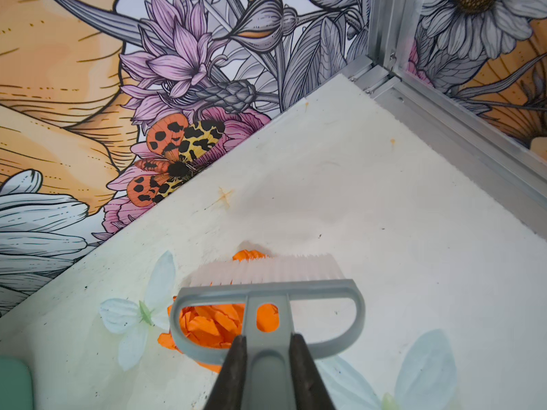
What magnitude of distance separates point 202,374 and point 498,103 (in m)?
0.393

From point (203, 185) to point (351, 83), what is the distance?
0.705 ft

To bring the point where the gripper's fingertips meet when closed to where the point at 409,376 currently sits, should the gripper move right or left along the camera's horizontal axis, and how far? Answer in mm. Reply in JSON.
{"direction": "right", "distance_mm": 103}

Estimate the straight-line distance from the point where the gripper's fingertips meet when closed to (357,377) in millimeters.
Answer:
126

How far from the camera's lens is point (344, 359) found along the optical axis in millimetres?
178

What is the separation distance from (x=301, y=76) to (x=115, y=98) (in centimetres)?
21.2

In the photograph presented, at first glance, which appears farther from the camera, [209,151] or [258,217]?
[209,151]

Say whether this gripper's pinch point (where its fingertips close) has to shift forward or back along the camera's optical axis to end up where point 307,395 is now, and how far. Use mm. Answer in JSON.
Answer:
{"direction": "back", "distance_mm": 35}

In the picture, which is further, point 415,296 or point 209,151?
point 209,151

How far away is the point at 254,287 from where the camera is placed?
115 millimetres

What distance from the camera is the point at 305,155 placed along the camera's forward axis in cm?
26.5

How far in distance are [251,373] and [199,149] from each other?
27.2cm

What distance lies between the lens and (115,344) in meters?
0.234

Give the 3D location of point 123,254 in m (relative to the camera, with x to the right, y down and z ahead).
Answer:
(-0.188, 0.058, 0.280)

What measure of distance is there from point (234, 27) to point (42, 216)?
0.278 metres

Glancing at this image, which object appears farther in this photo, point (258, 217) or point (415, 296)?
point (258, 217)

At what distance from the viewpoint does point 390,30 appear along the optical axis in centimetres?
29.6

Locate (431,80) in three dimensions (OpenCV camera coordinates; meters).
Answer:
(0.203, -0.150, 0.309)

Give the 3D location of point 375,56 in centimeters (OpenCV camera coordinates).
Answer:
(13.7, -18.5, 32.1)

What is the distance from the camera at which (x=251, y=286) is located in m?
0.116

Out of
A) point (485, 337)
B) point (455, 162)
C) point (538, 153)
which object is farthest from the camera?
point (538, 153)

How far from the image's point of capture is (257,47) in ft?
0.820

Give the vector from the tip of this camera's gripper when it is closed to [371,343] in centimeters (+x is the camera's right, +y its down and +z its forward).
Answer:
(8.0, 4.8, 8.7)

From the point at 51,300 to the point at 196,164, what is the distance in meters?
0.245

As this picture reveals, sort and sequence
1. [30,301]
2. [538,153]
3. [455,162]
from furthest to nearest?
[30,301], [538,153], [455,162]

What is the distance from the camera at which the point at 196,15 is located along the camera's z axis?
0.668ft

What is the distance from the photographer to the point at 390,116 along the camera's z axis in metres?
0.257
